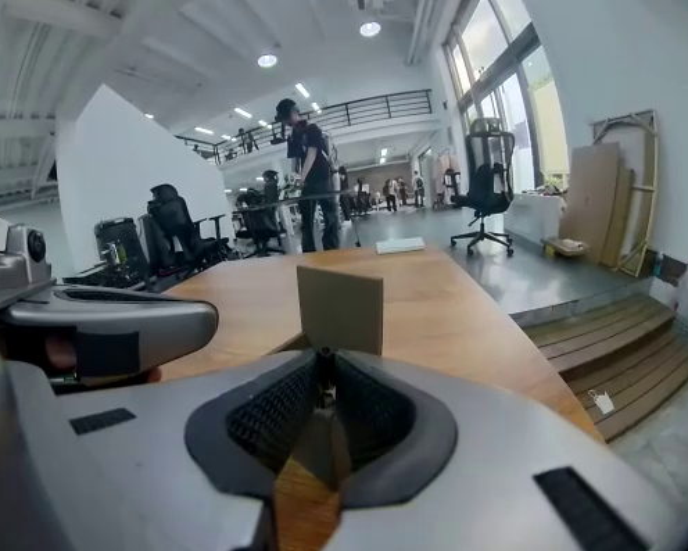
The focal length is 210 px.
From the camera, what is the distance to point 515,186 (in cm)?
276.5

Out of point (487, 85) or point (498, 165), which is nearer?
point (498, 165)

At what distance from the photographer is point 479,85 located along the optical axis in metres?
2.54

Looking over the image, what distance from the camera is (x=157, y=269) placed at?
2563mm

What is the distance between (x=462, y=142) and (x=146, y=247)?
6.45 metres

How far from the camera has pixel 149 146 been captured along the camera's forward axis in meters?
2.38

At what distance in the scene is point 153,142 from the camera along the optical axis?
2.47 meters

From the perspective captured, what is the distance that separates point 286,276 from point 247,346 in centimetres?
33.3

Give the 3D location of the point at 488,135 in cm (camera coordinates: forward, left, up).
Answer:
(131.9, -122.9, 111.2)

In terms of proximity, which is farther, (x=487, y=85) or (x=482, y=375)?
(x=487, y=85)

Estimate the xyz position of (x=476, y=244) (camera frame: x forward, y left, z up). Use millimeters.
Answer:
(1970, -1374, 287)

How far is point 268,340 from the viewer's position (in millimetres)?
349

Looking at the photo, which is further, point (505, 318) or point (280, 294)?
point (280, 294)

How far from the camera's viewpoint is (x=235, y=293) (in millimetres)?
577

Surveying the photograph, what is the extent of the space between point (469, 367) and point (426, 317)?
12.5 centimetres

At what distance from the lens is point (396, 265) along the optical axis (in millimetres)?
587

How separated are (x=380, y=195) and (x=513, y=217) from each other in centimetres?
364.8

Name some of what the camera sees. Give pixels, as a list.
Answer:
- thin dark pen (328, 354)
- pen holder (341, 307)
